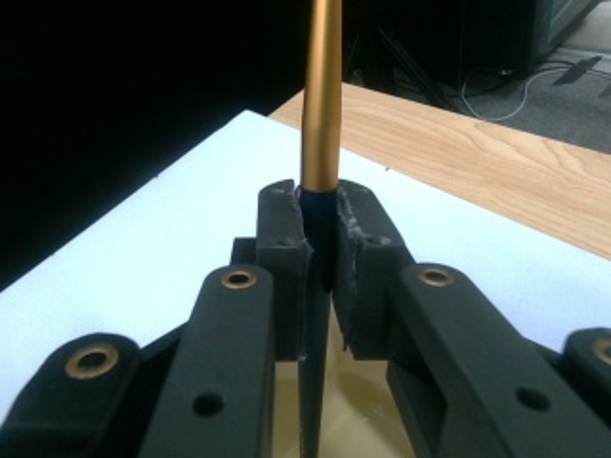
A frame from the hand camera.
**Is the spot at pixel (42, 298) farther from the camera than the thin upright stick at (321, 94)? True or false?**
true

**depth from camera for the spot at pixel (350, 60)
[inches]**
Depth: 52.6 inches.

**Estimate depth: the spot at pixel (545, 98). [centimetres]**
The camera is 132.9 centimetres from the spot at pixel (545, 98).

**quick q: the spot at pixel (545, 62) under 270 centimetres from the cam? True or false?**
true

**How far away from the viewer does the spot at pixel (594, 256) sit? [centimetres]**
The depth is 23.7 centimetres.

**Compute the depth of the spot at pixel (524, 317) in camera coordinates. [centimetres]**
Roughly 22.6 centimetres from the viewpoint.

